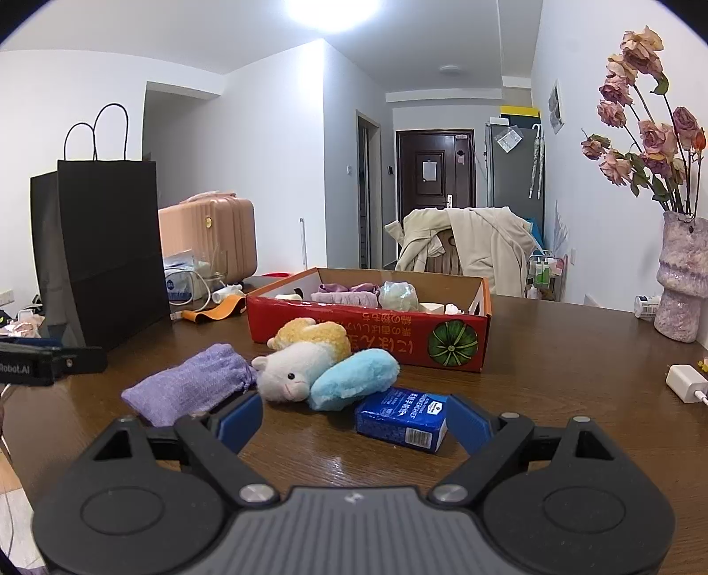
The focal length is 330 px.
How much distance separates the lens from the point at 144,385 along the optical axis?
0.279 m

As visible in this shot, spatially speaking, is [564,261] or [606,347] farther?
[564,261]

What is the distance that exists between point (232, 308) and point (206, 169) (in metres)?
3.521

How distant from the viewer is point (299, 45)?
7.908 feet

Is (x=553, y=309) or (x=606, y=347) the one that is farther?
(x=553, y=309)

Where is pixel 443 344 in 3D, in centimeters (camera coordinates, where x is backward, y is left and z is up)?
(-36.9, -10.0, -2.9)

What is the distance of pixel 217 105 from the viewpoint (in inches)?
116.00

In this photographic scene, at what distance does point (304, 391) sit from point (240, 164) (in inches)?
136.51

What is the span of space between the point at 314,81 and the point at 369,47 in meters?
0.785

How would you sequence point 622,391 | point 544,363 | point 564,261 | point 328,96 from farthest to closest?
1. point 328,96
2. point 564,261
3. point 544,363
4. point 622,391

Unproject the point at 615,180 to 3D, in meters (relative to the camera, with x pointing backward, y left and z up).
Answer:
(-0.447, -0.503, 0.271)

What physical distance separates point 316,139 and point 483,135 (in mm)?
2638

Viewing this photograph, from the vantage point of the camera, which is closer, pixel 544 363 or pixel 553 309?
pixel 544 363

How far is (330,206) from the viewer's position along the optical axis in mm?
3004

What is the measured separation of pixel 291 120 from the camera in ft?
8.913

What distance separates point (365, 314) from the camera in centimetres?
38.8

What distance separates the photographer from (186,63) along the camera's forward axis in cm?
230.8

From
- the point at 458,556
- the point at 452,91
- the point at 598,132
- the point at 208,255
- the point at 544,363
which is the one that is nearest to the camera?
the point at 458,556

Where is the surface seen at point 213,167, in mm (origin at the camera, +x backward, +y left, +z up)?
(-3221, 1633, 1735)

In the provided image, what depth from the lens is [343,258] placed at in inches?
134.29

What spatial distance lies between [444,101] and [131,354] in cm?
499.5

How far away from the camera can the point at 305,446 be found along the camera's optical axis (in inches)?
10.27

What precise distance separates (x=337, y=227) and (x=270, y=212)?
706 mm
